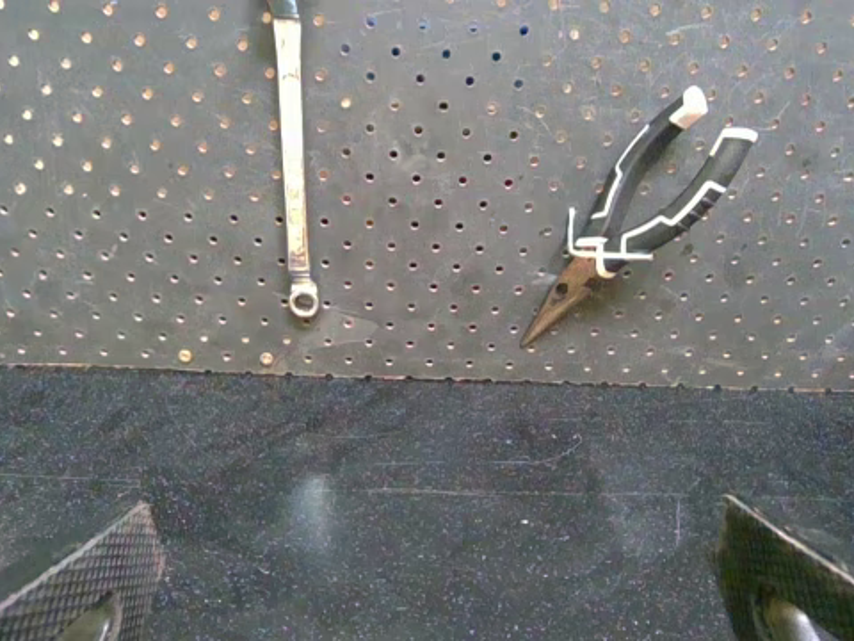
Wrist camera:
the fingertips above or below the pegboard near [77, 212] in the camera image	below
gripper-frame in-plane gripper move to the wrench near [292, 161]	8.6 centimeters left, 1.3 centimeters up
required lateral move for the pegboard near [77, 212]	left
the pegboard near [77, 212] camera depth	32.9 centimeters
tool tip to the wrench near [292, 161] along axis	24.3 centimeters
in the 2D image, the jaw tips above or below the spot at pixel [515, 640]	above
